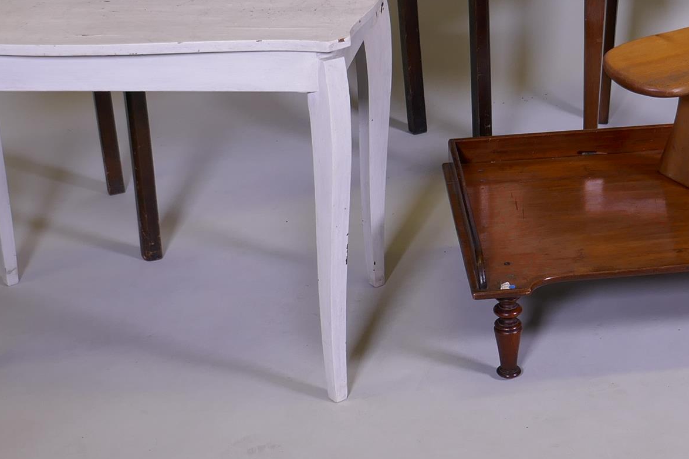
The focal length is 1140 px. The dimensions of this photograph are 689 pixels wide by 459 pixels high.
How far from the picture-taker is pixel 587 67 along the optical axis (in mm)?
2339

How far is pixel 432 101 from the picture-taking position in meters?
2.91

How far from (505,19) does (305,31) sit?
1738mm

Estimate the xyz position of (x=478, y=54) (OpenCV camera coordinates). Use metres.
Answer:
(0.28, -0.36, 2.34)

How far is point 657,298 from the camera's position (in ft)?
6.36

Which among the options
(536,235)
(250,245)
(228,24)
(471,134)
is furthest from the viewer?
(471,134)

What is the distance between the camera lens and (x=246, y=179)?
2.52 meters

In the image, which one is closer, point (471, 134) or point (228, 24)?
point (228, 24)

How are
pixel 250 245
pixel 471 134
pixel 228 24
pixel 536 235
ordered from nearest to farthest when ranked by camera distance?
pixel 228 24
pixel 536 235
pixel 250 245
pixel 471 134

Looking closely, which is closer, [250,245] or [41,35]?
[41,35]

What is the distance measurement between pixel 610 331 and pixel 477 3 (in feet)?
2.49

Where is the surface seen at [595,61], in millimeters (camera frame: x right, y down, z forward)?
(520, -347, 2328)

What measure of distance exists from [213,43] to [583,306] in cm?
81

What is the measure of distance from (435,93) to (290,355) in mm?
1257

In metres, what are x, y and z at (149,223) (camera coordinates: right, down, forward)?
(-0.36, -0.01, 2.15)

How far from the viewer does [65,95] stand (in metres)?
3.03

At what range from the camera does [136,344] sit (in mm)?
1928

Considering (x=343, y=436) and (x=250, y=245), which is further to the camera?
(x=250, y=245)

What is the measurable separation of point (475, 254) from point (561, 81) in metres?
1.39

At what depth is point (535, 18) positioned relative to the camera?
3.17 metres

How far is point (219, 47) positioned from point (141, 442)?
0.59 meters

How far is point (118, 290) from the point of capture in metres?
2.10

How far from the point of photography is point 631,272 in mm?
1713
